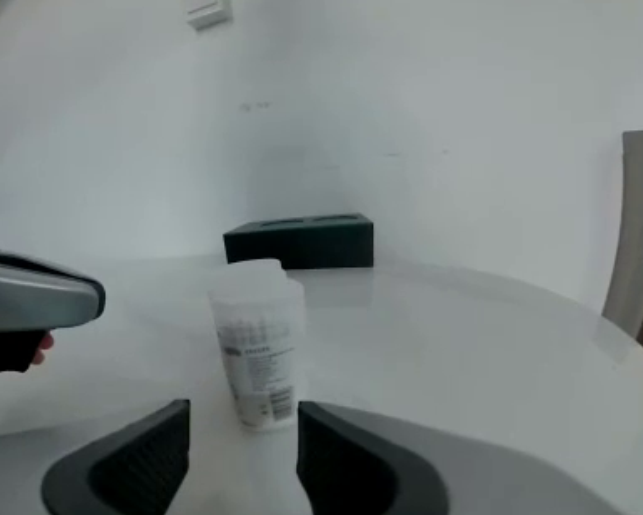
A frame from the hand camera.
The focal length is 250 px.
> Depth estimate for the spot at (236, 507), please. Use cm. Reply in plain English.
About 7.9 cm from the camera.
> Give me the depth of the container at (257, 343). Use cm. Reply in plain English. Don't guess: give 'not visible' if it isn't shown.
It's 10.0 cm away.
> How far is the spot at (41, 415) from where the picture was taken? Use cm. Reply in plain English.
Around 9.0 cm.
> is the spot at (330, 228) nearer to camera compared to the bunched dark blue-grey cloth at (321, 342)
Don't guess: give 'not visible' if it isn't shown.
not visible
